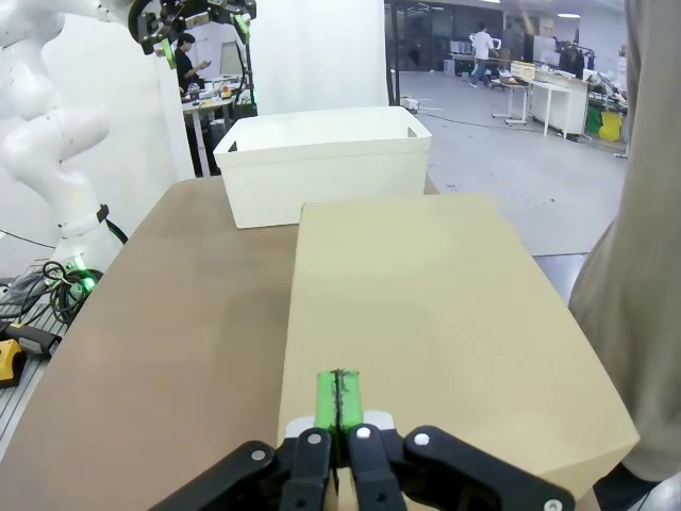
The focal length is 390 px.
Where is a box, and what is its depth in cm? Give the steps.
Position in the image: (282, 162)
Edges: (222, 176), (428, 153)
Size in pixels = √((428 − 222)² + (176 − 153)²) = 207 px
Physical size ≈ 33.2 cm
Depth = focal length × physical size / size in pixels = 390 × 33.2 / 207 = 62.6 cm
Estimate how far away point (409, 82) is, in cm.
497.3
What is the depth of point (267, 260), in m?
0.570
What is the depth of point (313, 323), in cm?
27.7
